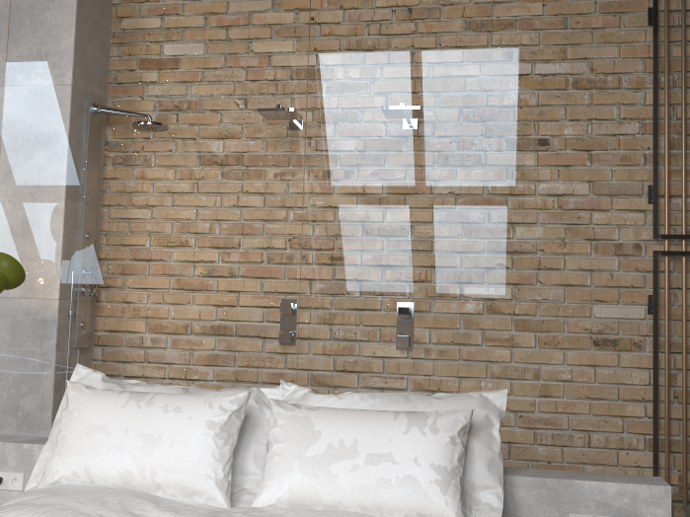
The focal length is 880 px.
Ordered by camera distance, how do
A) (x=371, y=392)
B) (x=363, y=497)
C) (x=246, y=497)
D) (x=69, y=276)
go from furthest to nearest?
(x=69, y=276), (x=371, y=392), (x=246, y=497), (x=363, y=497)

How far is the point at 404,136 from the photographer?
359 cm

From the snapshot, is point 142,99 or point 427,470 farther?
point 142,99

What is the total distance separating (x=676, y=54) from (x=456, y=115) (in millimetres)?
1510

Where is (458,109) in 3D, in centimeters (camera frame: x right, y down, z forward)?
(46, -61, 356)

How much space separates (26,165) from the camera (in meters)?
3.87

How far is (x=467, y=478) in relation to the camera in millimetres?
3035

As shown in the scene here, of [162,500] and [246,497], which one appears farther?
[246,497]

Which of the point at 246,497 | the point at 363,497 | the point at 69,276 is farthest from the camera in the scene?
the point at 69,276

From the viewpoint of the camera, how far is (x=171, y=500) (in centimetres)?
290

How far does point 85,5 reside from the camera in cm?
389

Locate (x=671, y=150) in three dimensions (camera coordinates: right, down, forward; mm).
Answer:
(1608, -533, 4350)

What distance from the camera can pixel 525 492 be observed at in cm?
320

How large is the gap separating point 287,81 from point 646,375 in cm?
186

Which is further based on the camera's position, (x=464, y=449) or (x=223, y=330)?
(x=223, y=330)

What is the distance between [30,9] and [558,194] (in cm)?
248

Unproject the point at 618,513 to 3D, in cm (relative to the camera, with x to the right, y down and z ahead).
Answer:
(97, 90, 314)

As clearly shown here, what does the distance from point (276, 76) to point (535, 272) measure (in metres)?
1.35

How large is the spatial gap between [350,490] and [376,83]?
65.9 inches

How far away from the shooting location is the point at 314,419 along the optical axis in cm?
304

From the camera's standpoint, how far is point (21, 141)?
3.89m

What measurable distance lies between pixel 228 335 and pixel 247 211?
528mm

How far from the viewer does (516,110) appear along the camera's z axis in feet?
11.6
